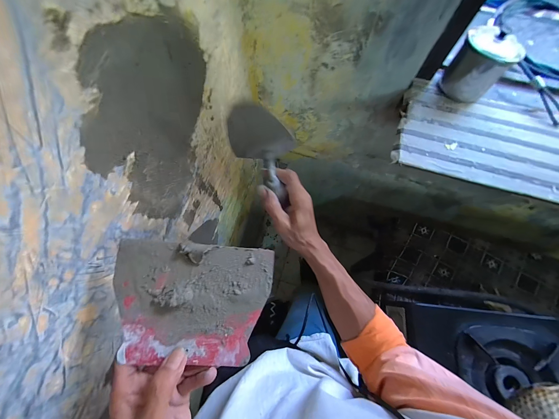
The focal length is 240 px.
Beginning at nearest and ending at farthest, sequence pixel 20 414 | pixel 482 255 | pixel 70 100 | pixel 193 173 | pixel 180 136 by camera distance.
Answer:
pixel 70 100 < pixel 20 414 < pixel 180 136 < pixel 193 173 < pixel 482 255

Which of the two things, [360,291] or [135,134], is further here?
[360,291]

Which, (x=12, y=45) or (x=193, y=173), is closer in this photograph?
(x=12, y=45)

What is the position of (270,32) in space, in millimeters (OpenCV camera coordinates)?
(-19, -387, 522)

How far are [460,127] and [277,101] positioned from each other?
1.499 ft

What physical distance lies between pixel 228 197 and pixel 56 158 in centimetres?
48.6

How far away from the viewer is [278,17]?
1.601ft

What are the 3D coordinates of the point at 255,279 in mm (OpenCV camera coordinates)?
(-29, 83, 285)

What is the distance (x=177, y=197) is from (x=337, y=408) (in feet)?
1.28

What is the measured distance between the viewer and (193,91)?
0.40 meters

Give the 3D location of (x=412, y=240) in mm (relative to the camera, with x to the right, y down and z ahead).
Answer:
(393, 93, 706)

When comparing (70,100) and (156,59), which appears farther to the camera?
(156,59)

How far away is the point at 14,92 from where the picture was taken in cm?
17.8

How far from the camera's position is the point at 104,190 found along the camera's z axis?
0.28 m

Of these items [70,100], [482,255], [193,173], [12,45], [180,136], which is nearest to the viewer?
[12,45]

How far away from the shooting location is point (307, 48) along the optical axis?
529 mm

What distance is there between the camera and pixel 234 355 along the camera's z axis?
0.27 m

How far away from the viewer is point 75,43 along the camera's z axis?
0.680 ft

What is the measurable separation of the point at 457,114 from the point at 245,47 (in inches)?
19.44

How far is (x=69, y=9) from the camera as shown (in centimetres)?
19.7

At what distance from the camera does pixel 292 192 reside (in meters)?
0.38

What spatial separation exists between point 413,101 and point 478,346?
1.762 ft

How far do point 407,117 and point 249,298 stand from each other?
504 mm
